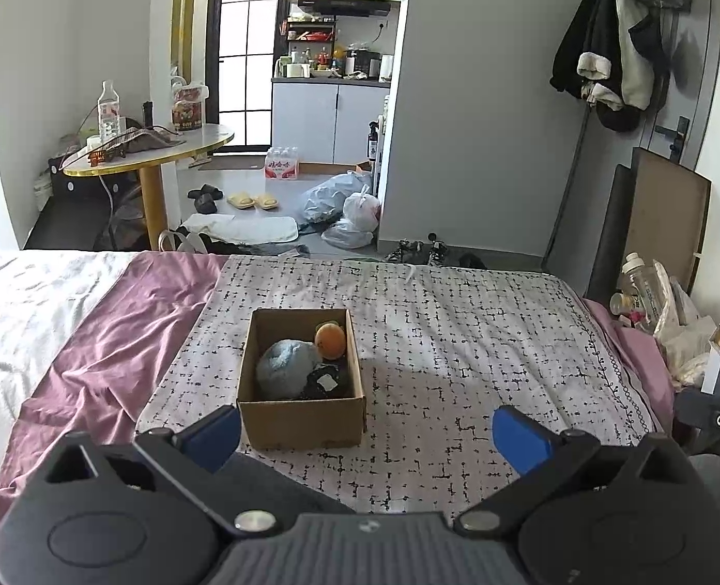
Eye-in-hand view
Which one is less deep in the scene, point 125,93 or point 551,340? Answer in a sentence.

Comparing how far point 125,93 and point 551,340 are from the camera, the nearer is point 551,340.

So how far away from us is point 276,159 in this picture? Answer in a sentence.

Point 276,159 lies at roughly 2.631 meters from the camera.

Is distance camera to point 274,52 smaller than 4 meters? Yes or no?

yes

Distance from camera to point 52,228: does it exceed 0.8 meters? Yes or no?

yes

